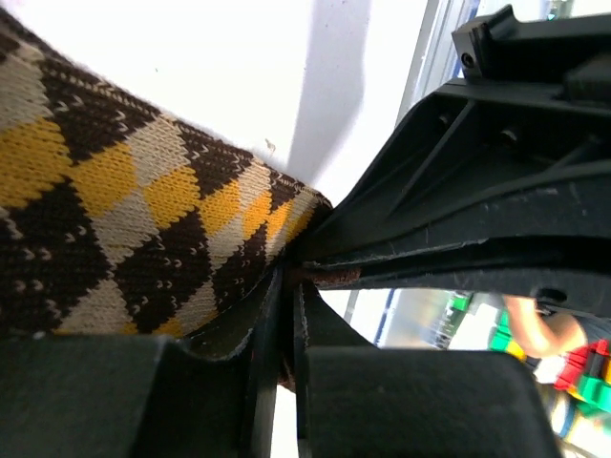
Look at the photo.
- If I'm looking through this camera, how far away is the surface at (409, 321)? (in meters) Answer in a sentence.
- The camera is 0.418 m from the surface at (409, 321).
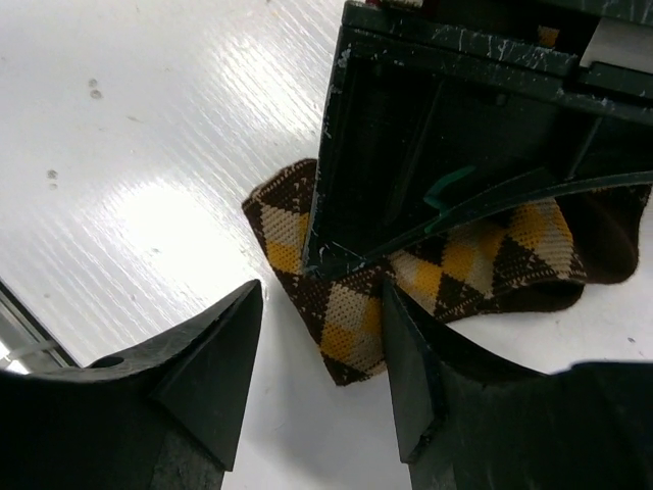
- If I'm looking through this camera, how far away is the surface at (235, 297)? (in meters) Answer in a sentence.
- The camera is 0.125 m from the surface at (235, 297).
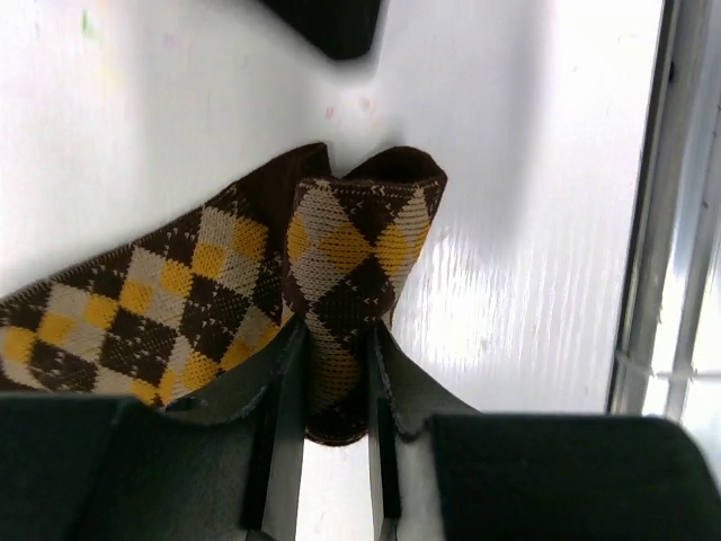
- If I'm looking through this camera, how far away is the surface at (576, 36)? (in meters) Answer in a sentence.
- The camera is 0.165 m from the surface at (576, 36).
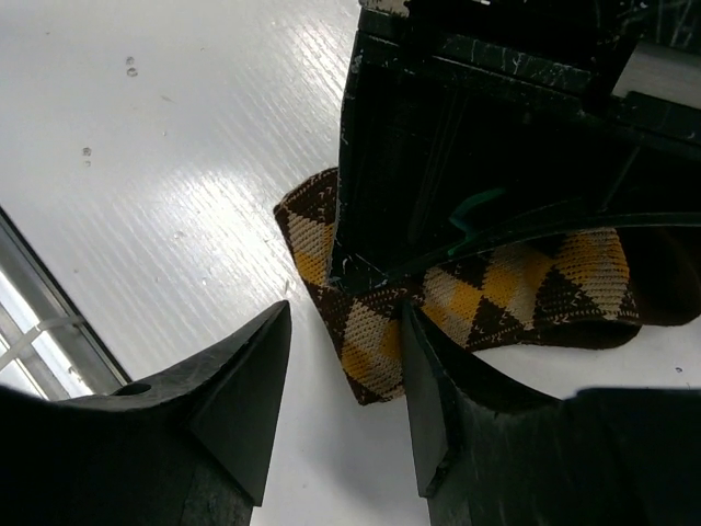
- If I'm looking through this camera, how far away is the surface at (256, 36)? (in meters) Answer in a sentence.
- The camera is 0.175 m from the surface at (256, 36).
